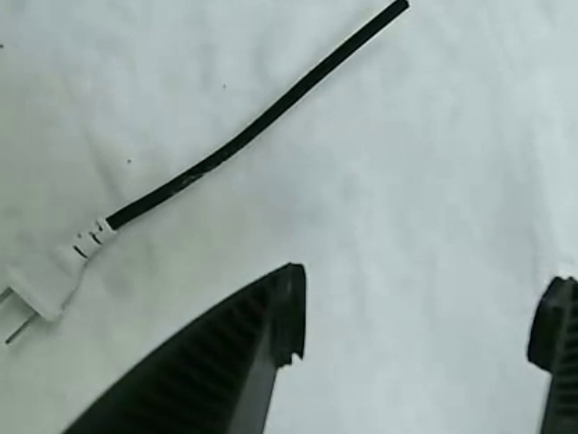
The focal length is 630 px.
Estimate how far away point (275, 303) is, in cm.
12.1
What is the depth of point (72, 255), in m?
0.223
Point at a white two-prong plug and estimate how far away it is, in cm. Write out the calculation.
Pixel: (45, 278)
Edges: (22, 259), (73, 293)
Apparent size = √((73 - 22)² + (293 - 259)²) = 61 px
Physical size ≈ 2.2 cm
Depth = focal length × physical size / apparent size = 630 × 2.2 / 61 = 22.7 cm
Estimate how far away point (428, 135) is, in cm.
21.2
